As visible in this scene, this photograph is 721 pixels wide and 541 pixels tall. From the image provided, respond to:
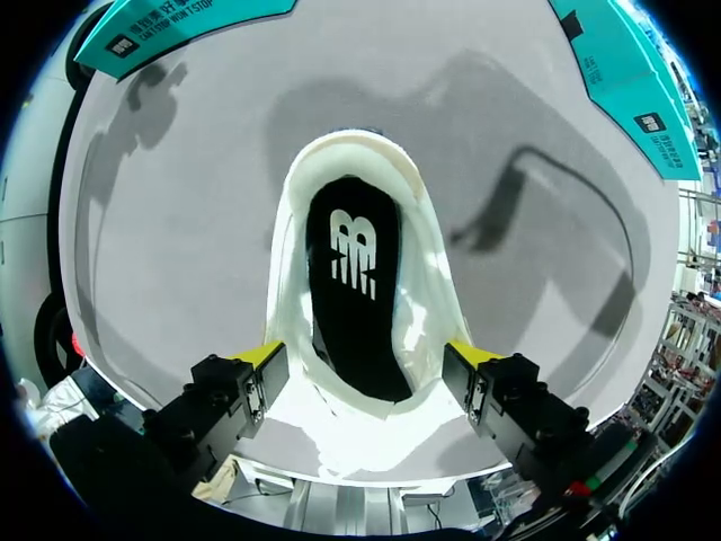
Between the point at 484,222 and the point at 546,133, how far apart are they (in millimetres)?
134

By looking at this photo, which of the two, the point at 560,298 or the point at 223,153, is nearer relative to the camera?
the point at 223,153

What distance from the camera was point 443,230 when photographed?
189mm

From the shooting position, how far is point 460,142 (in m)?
0.177

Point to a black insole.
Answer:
[352, 293]

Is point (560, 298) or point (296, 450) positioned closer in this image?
point (560, 298)

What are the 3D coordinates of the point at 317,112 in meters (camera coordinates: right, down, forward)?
(-0.042, -0.126, 0.173)

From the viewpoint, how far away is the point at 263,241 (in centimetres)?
19.1

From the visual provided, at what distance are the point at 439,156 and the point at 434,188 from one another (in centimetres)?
2.9

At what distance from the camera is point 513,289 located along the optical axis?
19.8cm

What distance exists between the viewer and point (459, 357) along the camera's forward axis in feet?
0.287

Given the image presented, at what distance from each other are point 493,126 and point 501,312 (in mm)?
177

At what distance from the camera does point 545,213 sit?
0.608 ft

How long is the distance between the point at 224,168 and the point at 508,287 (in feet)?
0.943

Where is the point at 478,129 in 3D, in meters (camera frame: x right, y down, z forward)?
(0.100, -0.117, 0.174)

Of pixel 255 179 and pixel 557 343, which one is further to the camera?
pixel 557 343

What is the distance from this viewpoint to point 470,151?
7.00 inches

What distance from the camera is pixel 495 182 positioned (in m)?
0.182
